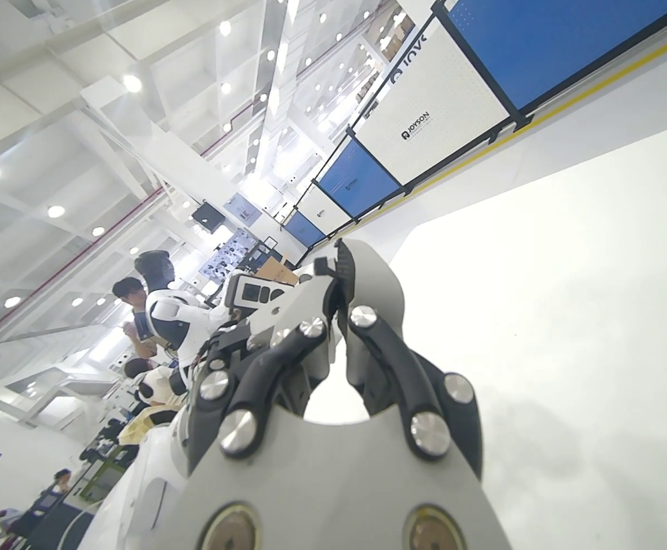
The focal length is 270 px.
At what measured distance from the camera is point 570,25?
4.525ft

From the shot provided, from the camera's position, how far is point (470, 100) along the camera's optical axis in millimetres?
1965

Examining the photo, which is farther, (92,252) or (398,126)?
(92,252)

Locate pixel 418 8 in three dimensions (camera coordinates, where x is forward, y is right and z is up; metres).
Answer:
(6.156, 2.293, 7.124)

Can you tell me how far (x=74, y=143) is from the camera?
15.850 ft

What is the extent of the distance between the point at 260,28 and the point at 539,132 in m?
7.033

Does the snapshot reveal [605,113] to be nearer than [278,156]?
Yes

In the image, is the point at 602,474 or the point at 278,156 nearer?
the point at 602,474

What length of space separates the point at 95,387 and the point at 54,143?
5305 millimetres

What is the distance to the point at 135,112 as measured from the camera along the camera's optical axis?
15.341 ft

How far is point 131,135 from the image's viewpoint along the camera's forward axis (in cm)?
468.7

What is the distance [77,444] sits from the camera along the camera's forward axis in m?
5.192

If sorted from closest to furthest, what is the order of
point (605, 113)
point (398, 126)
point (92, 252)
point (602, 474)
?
point (602, 474), point (605, 113), point (398, 126), point (92, 252)

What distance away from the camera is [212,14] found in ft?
15.659

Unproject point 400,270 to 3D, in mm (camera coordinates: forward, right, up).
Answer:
(608, 171, 13)

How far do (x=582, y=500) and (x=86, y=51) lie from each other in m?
7.202

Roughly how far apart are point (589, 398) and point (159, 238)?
328.56 inches

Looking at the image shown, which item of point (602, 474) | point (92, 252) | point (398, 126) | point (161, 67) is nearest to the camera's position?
point (602, 474)

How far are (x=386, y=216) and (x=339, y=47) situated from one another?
652.3cm

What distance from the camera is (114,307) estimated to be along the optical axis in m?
7.013

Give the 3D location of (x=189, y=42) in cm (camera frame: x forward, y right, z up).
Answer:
(497.0, -294.7, 482.3)

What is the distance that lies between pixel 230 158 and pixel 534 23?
691.4 cm

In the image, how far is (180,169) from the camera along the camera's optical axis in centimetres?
494.1
